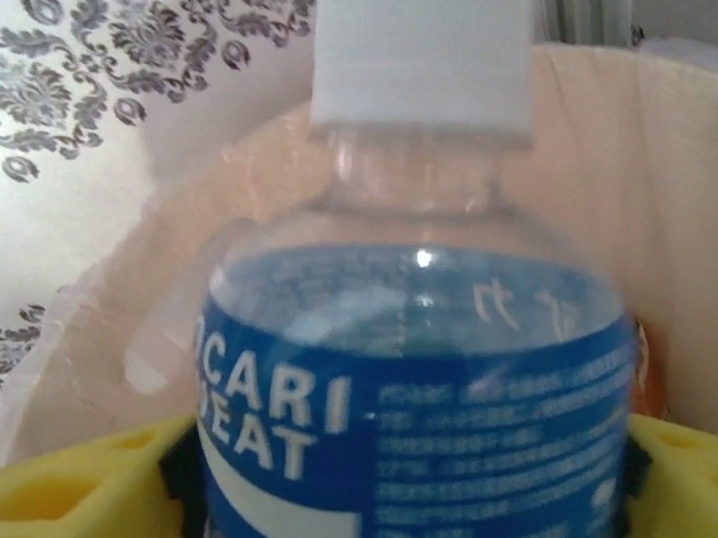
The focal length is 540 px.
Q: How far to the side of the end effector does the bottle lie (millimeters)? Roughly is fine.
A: right: 1
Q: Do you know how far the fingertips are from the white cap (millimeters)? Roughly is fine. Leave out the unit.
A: 66
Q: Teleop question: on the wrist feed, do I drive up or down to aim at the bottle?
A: up
